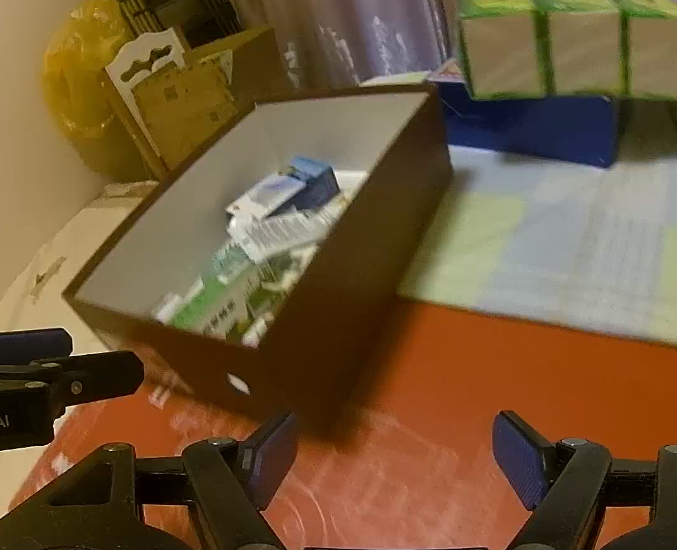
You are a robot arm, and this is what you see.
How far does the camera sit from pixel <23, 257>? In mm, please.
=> Approximately 1439 mm
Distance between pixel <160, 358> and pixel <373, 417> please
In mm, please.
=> Approximately 174 mm
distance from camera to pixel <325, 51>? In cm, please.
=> Approximately 175.9 cm
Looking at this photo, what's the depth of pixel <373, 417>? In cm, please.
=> Approximately 33.9 cm
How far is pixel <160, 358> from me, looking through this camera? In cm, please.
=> Approximately 35.5 cm
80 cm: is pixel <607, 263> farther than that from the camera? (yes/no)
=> No
